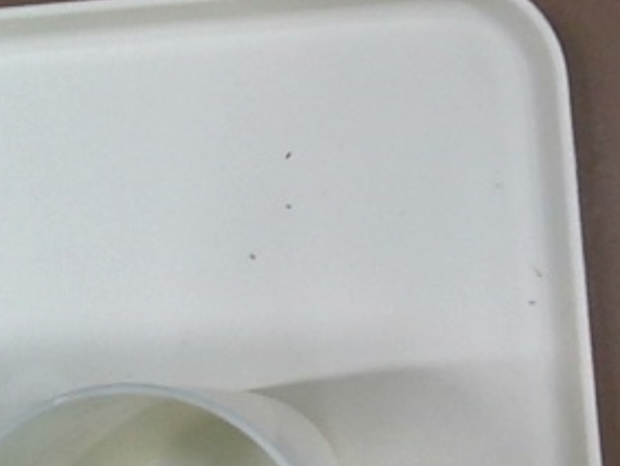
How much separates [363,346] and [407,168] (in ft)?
0.167

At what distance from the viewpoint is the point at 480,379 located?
0.229 metres

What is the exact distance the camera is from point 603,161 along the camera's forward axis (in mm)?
231

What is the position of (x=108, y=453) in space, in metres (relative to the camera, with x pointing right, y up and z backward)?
(-0.052, -0.059, -0.234)

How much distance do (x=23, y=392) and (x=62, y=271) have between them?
0.116 feet

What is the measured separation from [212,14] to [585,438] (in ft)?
0.518

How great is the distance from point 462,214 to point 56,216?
0.115 metres

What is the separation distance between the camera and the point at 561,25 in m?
0.236

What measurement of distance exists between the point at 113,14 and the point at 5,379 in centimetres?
10.7

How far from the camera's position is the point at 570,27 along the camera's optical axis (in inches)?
9.29

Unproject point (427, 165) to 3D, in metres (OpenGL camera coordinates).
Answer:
(0.033, 0.019, -0.235)

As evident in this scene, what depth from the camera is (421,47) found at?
0.237 metres

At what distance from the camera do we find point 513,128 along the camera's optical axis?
231 mm

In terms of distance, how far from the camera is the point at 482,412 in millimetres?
228

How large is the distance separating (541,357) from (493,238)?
1.38 inches

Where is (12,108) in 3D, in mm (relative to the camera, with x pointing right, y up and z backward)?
(-84, 36, -259)

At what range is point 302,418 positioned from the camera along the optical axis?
233 millimetres

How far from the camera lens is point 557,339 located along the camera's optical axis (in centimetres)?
22.5
